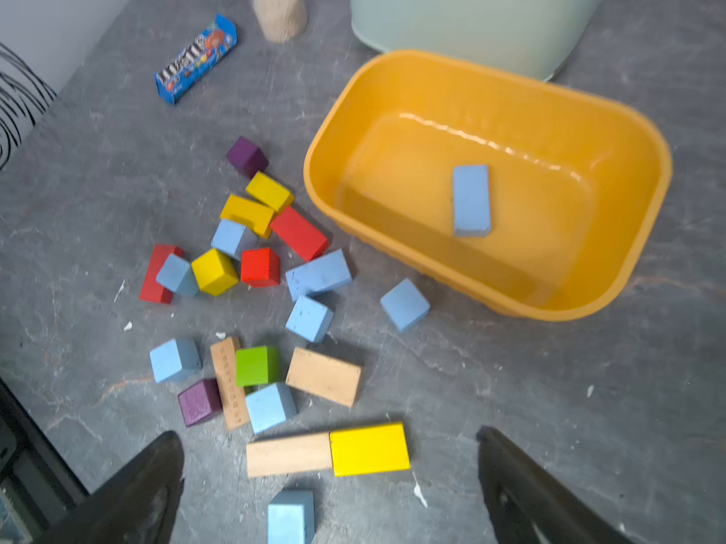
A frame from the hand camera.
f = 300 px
[request] How far must the end effector move forward until its tips are level with the tub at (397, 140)? A rough figure will do.
[reply] 28 centimetres.
[request] my fingertips and the wood brick, less than 9 centimetres apart? True or false?
[reply] False.
[request] how far do the fingers have to go forward to get to the outlying cube
A rough figure will do.
[reply] 7 centimetres.
